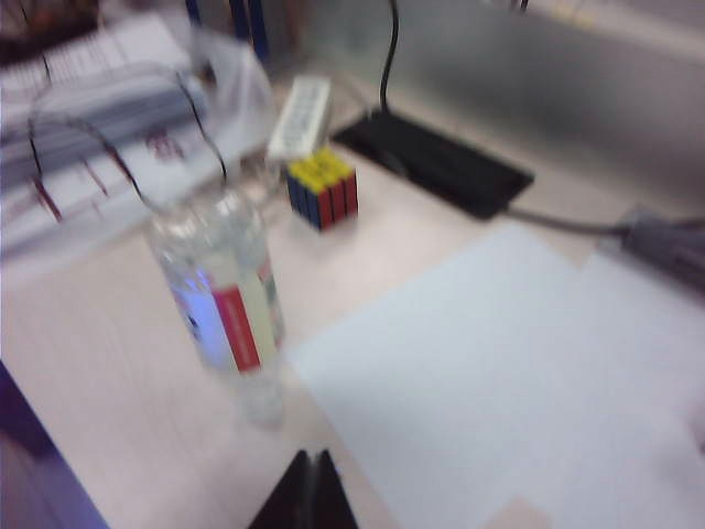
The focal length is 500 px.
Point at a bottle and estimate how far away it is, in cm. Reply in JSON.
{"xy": [206, 239], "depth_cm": 27.9}
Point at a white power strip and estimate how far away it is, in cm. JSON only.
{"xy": [302, 123], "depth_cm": 65.1}
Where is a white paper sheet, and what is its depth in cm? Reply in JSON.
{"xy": [514, 374], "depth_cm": 44.2}
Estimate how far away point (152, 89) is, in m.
0.63
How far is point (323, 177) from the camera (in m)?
0.55
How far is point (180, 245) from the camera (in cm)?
27.8
